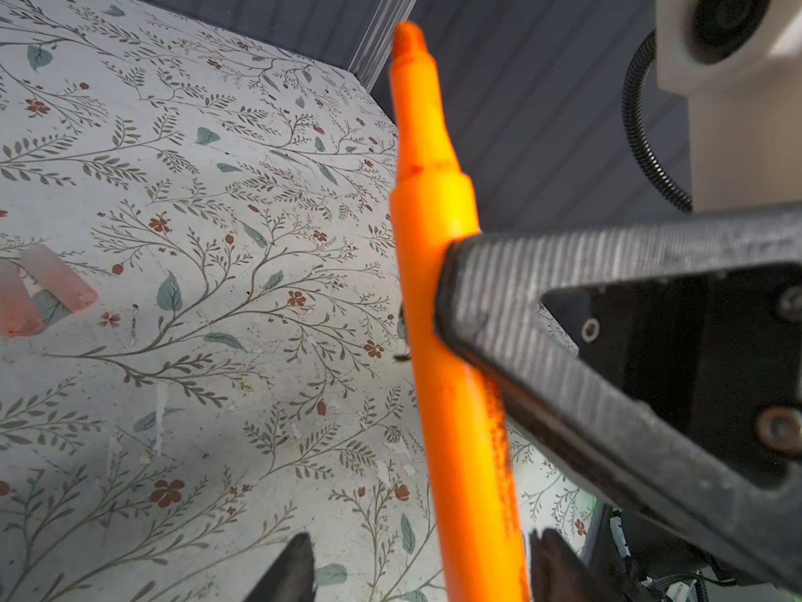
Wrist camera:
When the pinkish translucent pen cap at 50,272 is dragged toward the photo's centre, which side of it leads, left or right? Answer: Right
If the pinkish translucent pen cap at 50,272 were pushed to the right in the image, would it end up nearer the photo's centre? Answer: Yes
